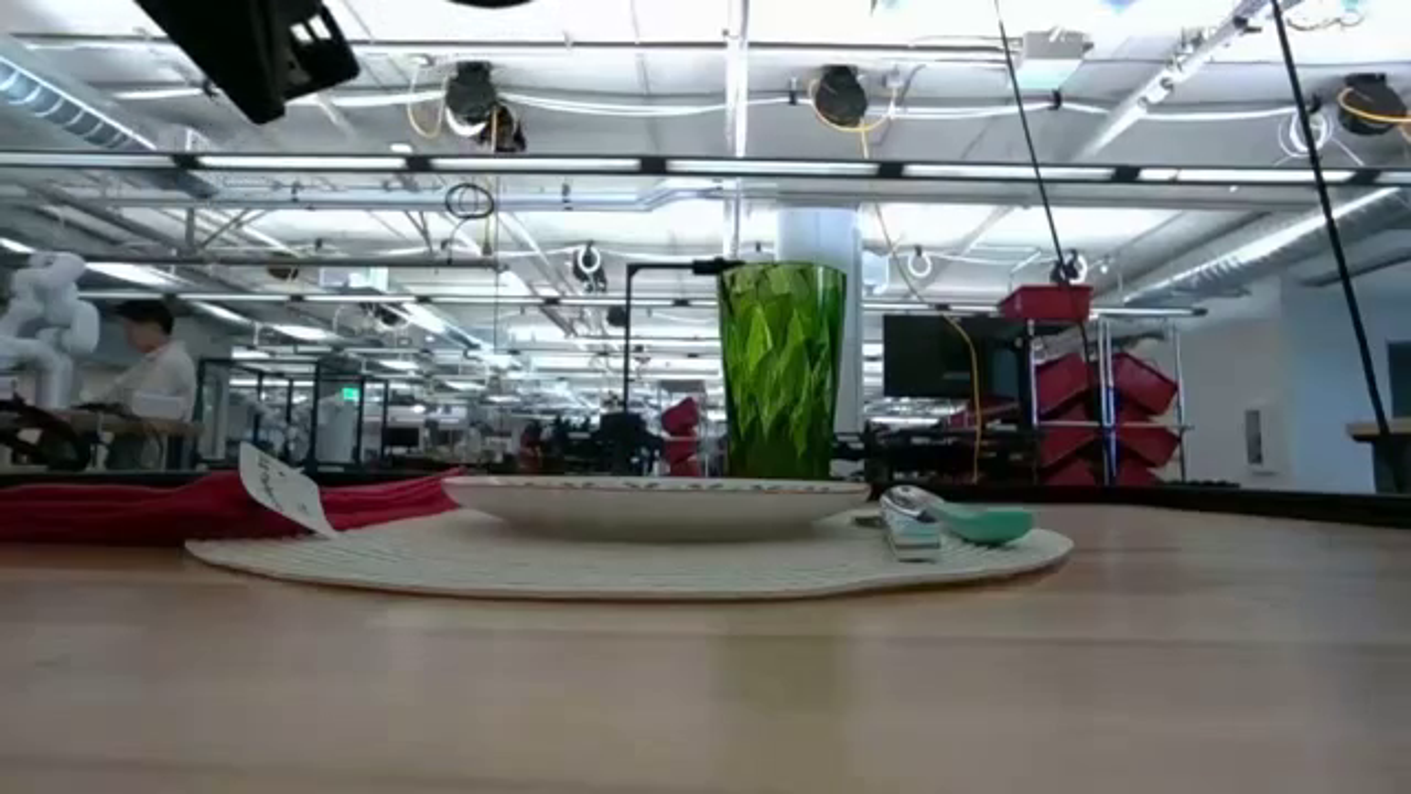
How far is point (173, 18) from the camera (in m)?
0.24
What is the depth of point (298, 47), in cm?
34.7
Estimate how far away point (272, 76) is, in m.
0.26
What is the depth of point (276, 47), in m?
0.27
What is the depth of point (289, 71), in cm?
34.4
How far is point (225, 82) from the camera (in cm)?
24.9
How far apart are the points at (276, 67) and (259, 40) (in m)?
0.01
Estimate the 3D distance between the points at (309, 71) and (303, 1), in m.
0.06
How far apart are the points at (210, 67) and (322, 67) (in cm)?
11.8
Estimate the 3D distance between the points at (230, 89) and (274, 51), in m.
0.03
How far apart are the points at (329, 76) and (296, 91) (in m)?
0.02
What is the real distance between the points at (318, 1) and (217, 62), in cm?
10.0
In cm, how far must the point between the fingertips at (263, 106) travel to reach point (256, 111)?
0.3
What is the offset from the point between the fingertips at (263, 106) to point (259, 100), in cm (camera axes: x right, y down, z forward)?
0.1, -0.1, -0.4
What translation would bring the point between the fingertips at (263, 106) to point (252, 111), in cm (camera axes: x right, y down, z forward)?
-0.2, 0.3, -0.3
